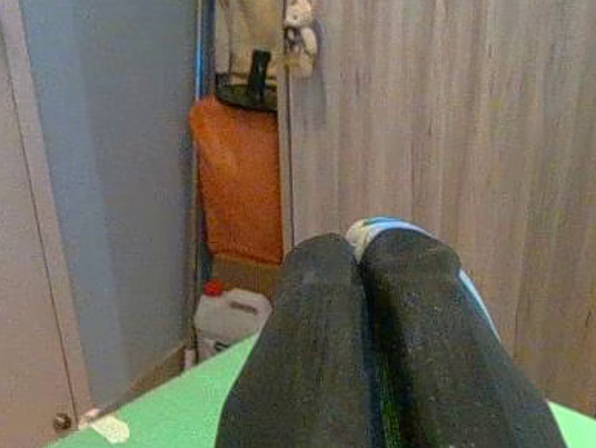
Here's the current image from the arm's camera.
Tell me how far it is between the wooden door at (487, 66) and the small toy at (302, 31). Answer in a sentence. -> Taking depth into account, the wooden door at (487, 66) and the small toy at (302, 31) are 25.3 centimetres apart.
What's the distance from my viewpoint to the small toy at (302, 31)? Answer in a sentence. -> In camera coordinates, the small toy at (302, 31) has a depth of 85.7 centimetres.
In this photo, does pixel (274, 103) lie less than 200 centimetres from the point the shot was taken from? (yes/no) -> yes
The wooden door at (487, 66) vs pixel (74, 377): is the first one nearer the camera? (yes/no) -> yes
